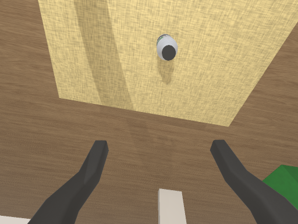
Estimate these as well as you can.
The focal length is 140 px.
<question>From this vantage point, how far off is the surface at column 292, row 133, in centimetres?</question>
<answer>around 154.4cm</answer>
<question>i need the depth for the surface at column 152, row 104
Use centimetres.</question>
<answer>around 55.9cm</answer>
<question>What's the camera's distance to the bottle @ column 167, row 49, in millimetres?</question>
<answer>around 293mm</answer>
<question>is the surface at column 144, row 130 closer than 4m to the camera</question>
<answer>yes</answer>
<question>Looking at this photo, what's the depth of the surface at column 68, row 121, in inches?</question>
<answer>around 62.4in</answer>
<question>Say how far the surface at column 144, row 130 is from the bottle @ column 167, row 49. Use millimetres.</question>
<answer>around 1366mm</answer>
